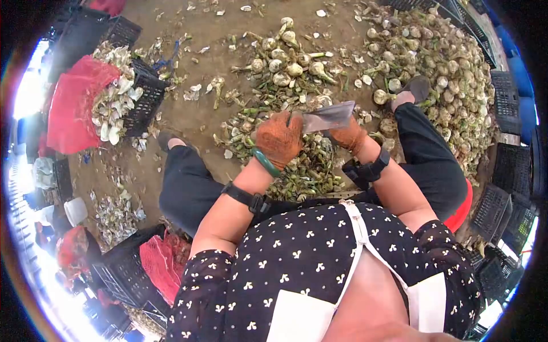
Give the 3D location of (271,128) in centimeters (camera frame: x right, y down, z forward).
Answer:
(-0.7, -7.0, 29.9)

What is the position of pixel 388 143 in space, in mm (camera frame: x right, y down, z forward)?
(409, -89, 534)

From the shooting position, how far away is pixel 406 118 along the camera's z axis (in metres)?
0.40

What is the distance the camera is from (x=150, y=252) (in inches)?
15.28

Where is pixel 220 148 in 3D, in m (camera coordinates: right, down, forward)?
(-0.208, -0.074, 0.634)

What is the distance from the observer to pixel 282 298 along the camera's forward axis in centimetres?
12.3

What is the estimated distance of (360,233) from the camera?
0.17 meters

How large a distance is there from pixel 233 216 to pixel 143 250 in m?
0.39

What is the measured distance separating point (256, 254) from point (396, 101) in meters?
0.60

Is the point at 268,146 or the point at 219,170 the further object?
the point at 219,170

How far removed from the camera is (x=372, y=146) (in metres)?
0.28

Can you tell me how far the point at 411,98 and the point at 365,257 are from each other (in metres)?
0.58

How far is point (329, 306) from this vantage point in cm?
10.8

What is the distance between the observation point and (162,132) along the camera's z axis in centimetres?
65.8

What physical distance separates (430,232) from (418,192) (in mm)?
99

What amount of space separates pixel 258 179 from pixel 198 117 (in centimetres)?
47.1

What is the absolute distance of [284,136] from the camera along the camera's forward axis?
29.1 centimetres

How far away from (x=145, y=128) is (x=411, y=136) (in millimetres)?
1043

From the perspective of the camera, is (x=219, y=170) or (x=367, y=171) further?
(x=219, y=170)

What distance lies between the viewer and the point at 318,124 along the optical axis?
0.901 feet
